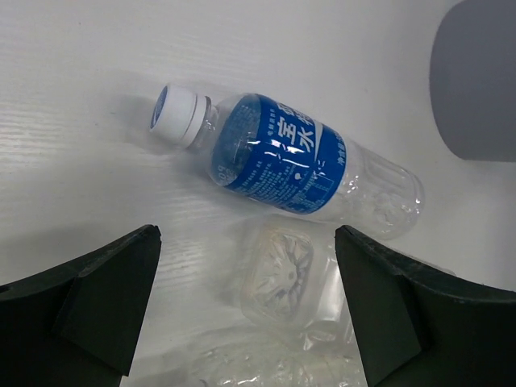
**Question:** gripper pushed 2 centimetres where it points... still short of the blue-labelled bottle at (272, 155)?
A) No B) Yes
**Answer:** B

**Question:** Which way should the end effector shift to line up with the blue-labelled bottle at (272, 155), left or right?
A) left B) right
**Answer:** B

